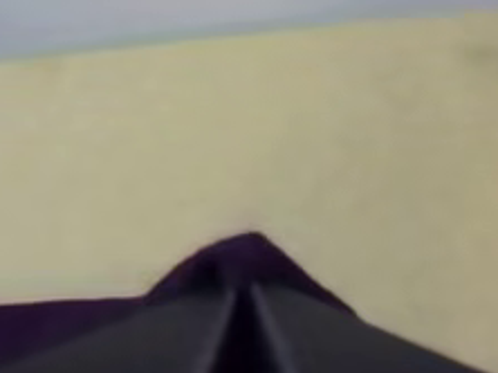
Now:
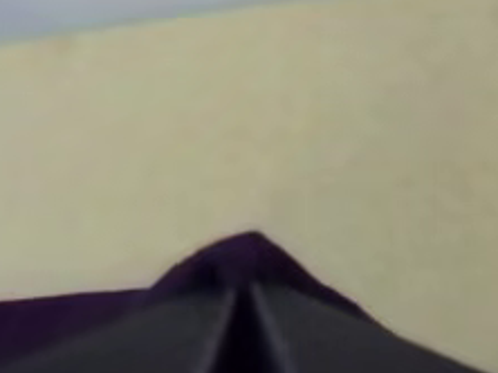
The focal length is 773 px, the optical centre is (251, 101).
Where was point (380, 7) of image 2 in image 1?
[350, 40]
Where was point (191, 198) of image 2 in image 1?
[167, 215]
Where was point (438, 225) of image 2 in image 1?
[392, 247]
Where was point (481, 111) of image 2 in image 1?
[438, 141]
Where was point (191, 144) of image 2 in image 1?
[169, 165]
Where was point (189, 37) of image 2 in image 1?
[171, 62]
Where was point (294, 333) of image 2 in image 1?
on the gripper
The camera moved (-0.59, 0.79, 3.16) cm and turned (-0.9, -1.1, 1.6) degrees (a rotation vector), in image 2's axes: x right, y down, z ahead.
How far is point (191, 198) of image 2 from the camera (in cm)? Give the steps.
Match in image 1: (167, 215)
Lens distortion: small
With the camera's turn undone = (167, 215) rotated by (0.9, 1.1, -1.6) degrees = (185, 205)
Disparity in y = 205 - 198 = 7 px, too small to triangulate
Depth by eye ≈ 38.0 cm
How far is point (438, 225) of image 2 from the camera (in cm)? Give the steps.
Match in image 1: (392, 247)
Lens distortion: too large to triangulate
Depth by eye ≈ 32.9 cm
